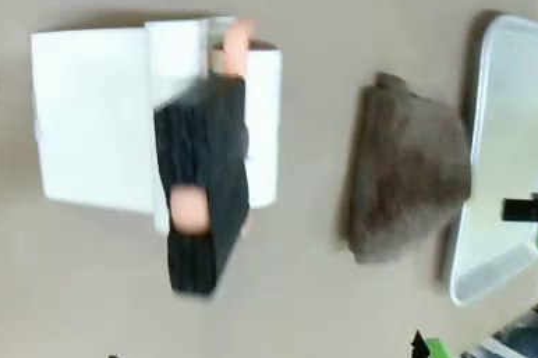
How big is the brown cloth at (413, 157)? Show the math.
Real span ≈ 14.4 cm
Endpoints: (405, 250), (419, 98)
Apparent span = √((419 − 405)² + (250 − 98)²) = 153 px
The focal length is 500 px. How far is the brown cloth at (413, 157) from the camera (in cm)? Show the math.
Distance from the camera = focal length × real span / apparent span = 500 × 14.4 / 153 = 47.1 cm
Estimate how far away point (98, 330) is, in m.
0.35
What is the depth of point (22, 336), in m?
0.32
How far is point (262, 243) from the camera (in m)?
0.42
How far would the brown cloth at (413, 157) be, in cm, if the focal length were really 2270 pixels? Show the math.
Distance from the camera = focal length × real span / apparent span = 2270 × 14.4 / 153 = 213.6 cm
